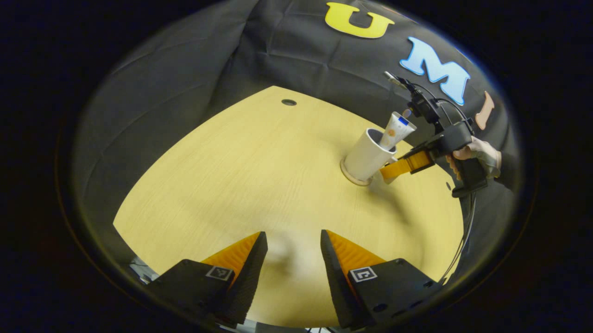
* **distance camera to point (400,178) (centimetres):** 40.6
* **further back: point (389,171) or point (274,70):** point (274,70)
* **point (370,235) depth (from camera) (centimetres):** 26.3
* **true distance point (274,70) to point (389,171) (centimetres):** 78.9
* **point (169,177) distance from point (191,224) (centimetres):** 13.3
